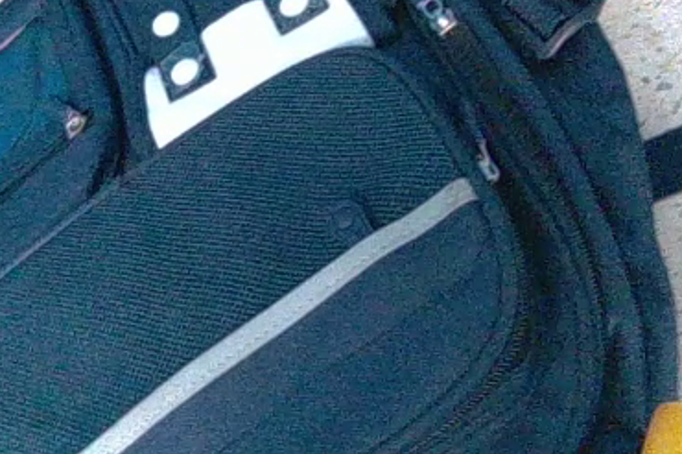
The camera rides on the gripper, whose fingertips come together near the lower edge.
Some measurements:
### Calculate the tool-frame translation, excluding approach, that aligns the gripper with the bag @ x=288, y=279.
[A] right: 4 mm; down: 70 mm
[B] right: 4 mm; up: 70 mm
A

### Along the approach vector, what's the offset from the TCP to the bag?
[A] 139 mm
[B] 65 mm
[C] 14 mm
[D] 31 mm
A

